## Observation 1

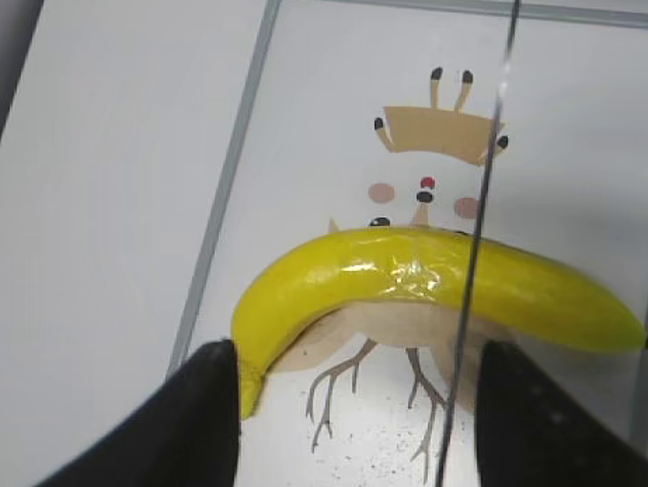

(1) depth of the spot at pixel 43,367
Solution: 0.377 meters.
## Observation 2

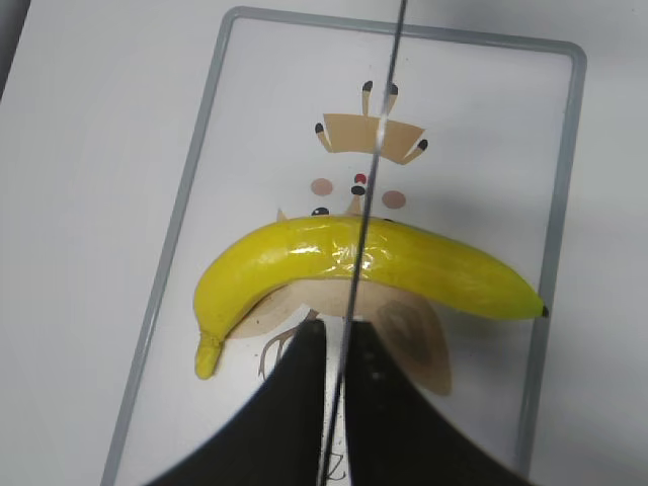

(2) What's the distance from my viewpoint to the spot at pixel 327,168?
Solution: 0.295 meters.
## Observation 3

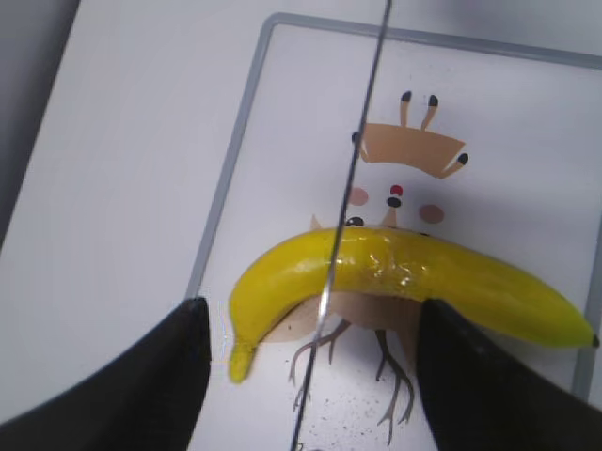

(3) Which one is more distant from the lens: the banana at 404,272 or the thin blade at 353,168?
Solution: The thin blade.
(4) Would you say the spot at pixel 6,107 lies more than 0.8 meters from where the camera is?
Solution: No.
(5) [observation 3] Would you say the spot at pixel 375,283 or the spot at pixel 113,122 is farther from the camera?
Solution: The spot at pixel 113,122.
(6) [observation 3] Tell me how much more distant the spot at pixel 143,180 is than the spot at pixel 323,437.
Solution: 0.055 meters.
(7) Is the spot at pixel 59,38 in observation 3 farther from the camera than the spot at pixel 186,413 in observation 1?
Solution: Yes.
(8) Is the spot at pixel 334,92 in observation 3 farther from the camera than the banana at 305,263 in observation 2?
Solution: Yes.
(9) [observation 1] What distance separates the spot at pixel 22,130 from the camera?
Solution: 0.404 meters.
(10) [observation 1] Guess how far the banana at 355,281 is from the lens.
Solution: 0.302 meters.
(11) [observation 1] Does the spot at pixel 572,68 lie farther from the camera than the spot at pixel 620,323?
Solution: Yes.
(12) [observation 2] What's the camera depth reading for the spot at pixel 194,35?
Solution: 0.324 meters.
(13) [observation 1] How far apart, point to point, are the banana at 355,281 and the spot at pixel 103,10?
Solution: 0.232 meters.
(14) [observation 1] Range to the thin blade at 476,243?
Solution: 0.300 meters.
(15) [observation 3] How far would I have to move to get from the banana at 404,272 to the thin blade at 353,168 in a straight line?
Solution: 0.077 meters.
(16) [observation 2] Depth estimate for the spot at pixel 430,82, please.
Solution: 0.295 meters.
